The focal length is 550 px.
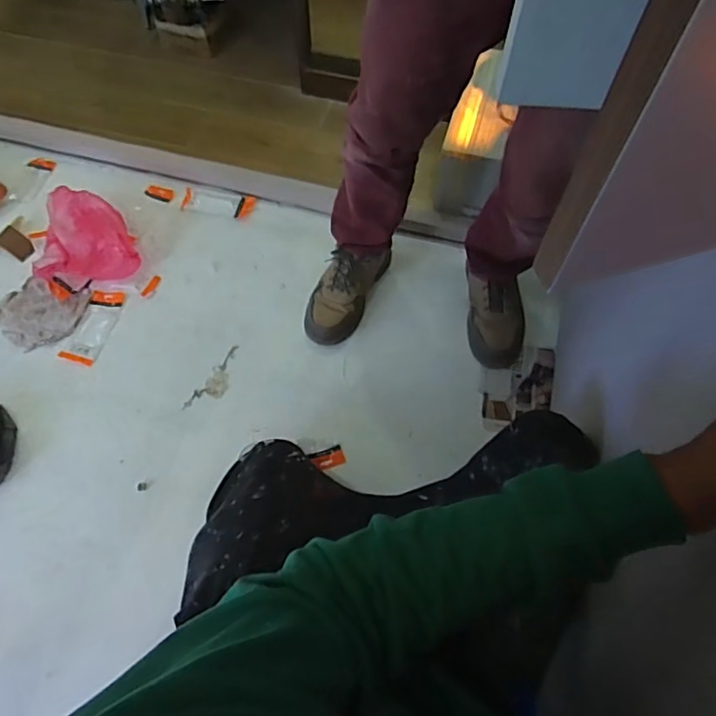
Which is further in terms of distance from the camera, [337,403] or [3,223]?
[3,223]

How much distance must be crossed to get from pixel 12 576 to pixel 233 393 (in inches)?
18.16

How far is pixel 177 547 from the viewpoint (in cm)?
93.8

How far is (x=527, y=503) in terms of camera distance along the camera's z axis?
1.124 feet

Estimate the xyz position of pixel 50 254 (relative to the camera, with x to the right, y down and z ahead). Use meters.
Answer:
(-0.635, -0.213, 1.143)

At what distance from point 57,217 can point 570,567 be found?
1.221 metres

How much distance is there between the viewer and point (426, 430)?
1.041 meters

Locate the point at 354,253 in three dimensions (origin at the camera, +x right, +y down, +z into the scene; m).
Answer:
(-0.006, -0.205, 1.079)

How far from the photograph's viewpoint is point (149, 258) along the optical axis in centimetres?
122.3

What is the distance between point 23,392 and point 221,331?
39.0 centimetres

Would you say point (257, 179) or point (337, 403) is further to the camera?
point (257, 179)

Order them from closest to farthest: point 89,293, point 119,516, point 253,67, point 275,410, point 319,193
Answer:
1. point 119,516
2. point 275,410
3. point 89,293
4. point 319,193
5. point 253,67

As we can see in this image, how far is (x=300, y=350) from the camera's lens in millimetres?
1109

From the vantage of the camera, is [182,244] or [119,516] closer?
[119,516]

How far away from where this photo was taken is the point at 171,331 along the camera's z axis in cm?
113.1

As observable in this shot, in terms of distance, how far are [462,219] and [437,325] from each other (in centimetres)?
25.9

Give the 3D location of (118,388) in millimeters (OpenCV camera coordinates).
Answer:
(-464, 58, 1068)

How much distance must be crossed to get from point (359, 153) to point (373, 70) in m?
0.140

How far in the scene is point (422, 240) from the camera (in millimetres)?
1223

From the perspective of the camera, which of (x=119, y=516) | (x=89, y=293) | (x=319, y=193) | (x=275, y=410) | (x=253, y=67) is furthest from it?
(x=253, y=67)

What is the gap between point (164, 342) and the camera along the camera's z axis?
3.670ft

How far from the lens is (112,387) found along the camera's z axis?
1068 millimetres

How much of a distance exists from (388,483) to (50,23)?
2248 millimetres
